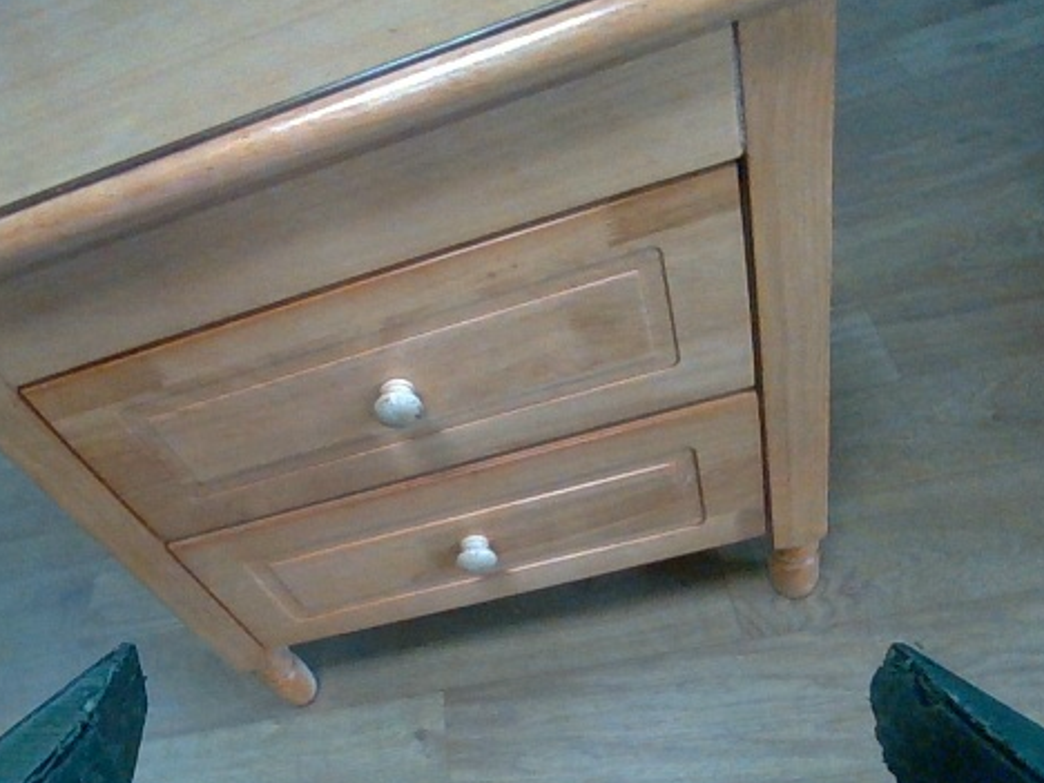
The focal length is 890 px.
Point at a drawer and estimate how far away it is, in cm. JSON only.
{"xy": [661, 487], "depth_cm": 55.0}
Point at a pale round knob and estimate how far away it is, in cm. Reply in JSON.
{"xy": [398, 404], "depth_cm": 45.5}
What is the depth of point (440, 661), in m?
0.742
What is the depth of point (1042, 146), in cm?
87.6
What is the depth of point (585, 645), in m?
0.708
